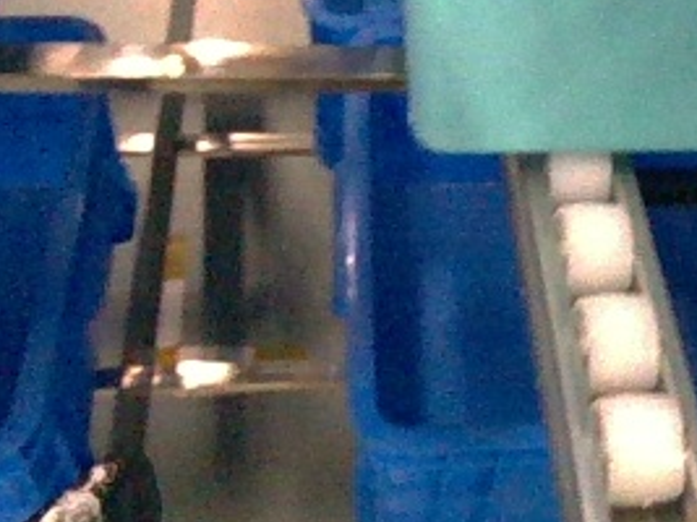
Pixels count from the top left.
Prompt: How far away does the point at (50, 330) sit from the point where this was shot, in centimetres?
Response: 60.7 cm

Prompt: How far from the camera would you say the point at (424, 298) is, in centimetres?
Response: 76.5 cm

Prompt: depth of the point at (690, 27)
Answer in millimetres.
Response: 303 mm

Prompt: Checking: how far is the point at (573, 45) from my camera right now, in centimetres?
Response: 31.0 cm

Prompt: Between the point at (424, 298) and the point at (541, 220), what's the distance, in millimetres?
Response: 419 mm

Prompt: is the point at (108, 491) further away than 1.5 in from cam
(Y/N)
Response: Y

